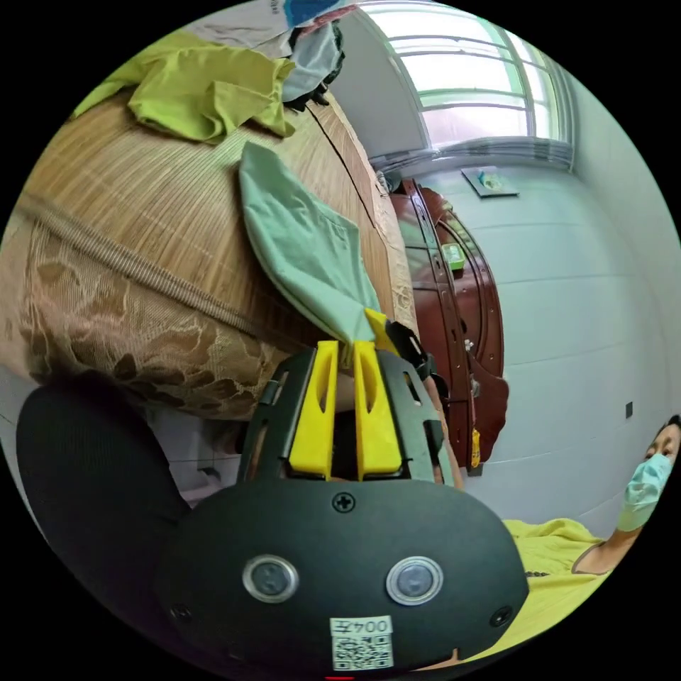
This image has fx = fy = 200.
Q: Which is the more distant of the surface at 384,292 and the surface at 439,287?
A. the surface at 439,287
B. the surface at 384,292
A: A
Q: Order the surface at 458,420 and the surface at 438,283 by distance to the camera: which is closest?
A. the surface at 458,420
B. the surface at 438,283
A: A
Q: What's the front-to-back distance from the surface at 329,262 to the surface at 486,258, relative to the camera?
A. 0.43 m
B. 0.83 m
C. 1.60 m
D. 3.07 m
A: C
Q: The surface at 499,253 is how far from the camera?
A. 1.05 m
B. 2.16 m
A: B
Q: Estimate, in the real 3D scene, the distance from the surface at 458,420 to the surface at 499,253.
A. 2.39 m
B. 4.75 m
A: A
